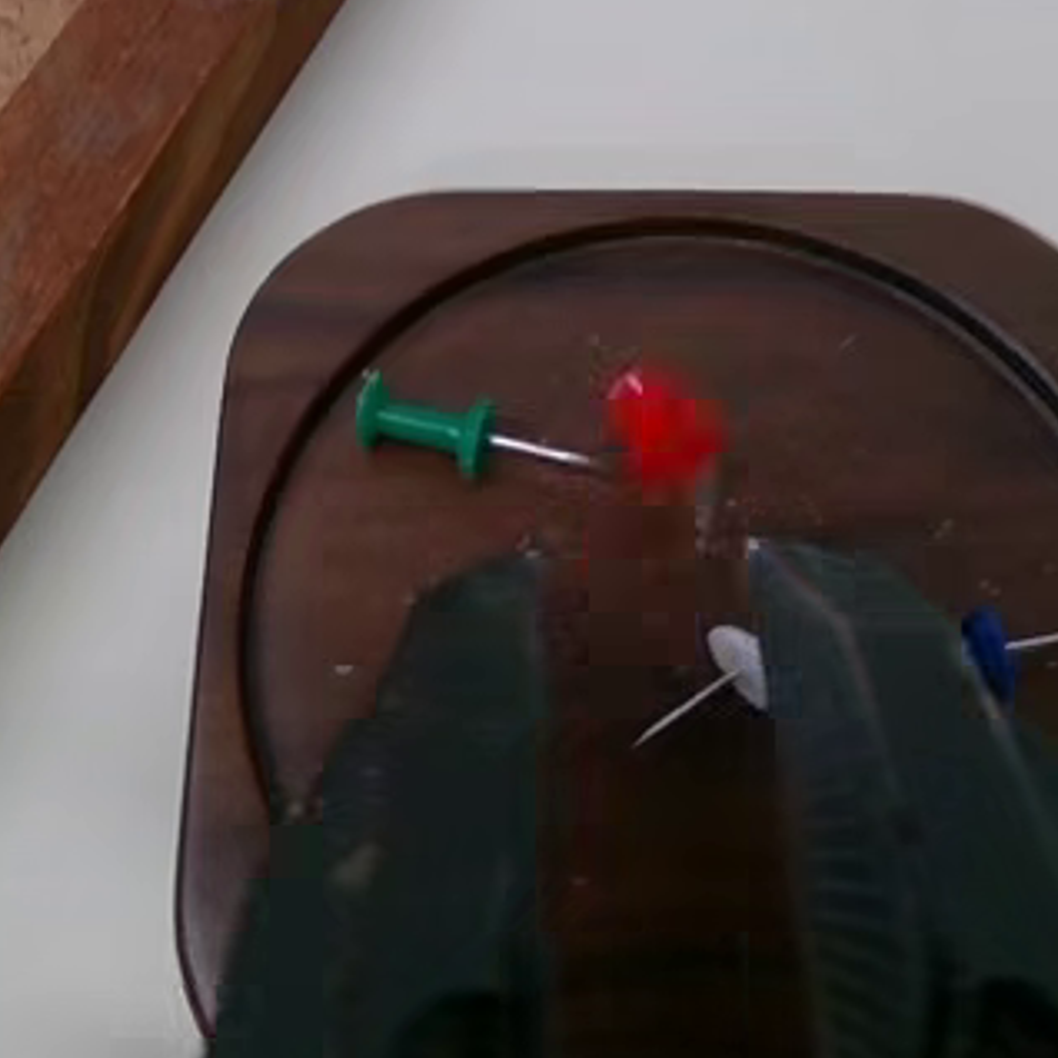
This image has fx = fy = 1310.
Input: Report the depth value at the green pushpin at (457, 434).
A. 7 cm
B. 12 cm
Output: B. 12 cm
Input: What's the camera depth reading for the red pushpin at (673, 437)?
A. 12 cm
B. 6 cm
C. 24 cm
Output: A. 12 cm
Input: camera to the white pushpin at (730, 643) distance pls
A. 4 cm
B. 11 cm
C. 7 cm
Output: B. 11 cm
